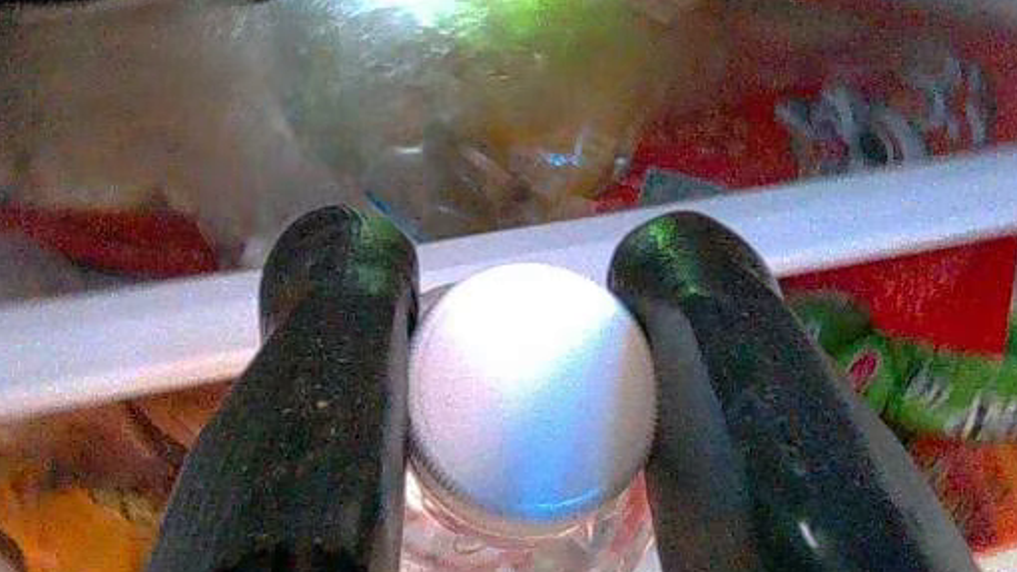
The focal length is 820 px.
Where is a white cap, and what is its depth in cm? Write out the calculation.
Pixel: (531, 367)
Endpoints: (532, 264), (532, 525)
Apparent span = 525 - 264 = 261 px
True span ≈ 2.7 cm
Depth = focal length * true span / apparent span = 820 * 2.7 / 261 = 8.5 cm
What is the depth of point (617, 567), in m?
0.100
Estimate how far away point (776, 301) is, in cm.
7.8
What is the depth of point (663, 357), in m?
0.081
